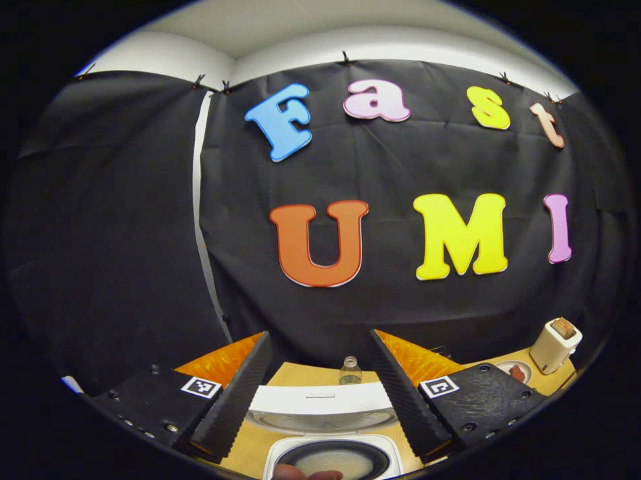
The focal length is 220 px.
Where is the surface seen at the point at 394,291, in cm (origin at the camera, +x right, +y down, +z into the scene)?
(22.7, 18.2, 61.3)

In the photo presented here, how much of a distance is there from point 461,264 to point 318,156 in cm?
60.2

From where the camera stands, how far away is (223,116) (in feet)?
2.24

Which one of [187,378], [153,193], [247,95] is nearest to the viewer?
[187,378]

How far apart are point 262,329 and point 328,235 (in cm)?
47.2

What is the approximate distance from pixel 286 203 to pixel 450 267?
0.57 metres

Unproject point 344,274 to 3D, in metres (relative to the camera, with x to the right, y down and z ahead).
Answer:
(0.073, 0.121, 0.647)

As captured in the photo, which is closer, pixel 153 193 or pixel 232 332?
pixel 153 193

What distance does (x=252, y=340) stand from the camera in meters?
0.12

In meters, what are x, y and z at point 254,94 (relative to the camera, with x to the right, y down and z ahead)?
(-0.277, -0.678, 0.645)

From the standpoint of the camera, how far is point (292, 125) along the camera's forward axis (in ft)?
2.12

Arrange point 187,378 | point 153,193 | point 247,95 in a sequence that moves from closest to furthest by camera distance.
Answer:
point 187,378 < point 153,193 < point 247,95

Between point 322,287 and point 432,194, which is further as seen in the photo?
point 322,287

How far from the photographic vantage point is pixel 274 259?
27.18 inches

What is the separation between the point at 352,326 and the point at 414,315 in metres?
0.21

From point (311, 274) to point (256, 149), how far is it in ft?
1.75

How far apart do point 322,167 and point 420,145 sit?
32.9 centimetres

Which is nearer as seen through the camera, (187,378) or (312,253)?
(187,378)

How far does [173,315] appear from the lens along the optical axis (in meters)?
0.56

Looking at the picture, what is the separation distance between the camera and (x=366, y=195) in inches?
24.42

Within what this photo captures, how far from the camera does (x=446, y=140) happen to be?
1.733 feet

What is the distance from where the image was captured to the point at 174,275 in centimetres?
59.5

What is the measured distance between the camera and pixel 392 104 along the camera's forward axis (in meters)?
0.55
